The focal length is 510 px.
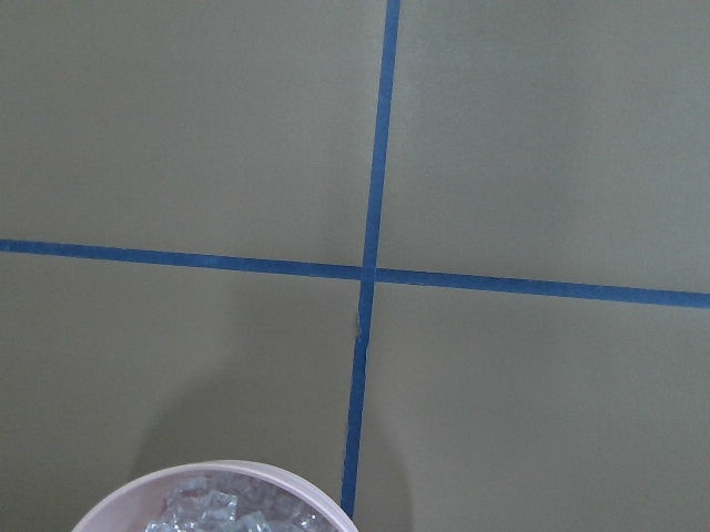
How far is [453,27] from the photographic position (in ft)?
1.27

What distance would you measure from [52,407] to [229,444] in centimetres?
14.3

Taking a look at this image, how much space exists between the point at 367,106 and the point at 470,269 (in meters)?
0.14

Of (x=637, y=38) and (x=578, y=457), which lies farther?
(x=637, y=38)

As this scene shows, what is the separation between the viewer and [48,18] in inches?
16.80

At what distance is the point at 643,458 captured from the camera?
34.3 centimetres

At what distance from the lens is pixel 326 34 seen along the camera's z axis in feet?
1.30

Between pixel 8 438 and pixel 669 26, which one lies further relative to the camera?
pixel 8 438

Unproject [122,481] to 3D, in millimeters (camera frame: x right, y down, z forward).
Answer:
(-173, 162, 380)

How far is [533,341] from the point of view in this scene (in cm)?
35.8

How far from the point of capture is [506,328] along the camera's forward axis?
0.36 metres

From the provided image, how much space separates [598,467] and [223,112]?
0.37 m

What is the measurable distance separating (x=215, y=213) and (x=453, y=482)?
0.26 meters

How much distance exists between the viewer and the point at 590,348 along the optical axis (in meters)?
0.35

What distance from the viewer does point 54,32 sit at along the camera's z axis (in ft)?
1.39

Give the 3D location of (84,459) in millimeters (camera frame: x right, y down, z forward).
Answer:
(-204, 147, 385)

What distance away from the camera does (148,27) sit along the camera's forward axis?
0.41 meters

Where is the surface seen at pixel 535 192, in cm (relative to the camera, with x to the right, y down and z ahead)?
(12.8, -5.2, 36.7)

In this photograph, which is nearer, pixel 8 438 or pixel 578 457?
pixel 578 457

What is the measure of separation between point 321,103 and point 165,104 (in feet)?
0.41

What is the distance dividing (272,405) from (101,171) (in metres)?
0.23
